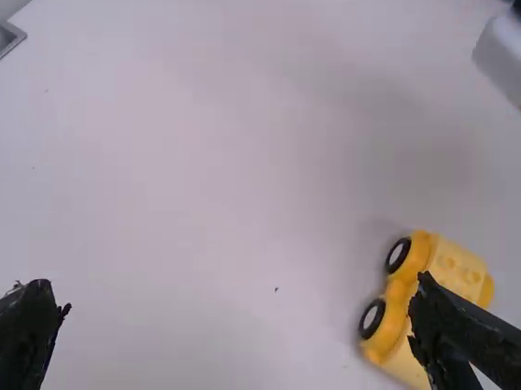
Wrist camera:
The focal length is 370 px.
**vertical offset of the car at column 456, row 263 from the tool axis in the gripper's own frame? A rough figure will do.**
Down 8 centimetres.

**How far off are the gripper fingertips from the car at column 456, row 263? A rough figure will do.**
20 centimetres.

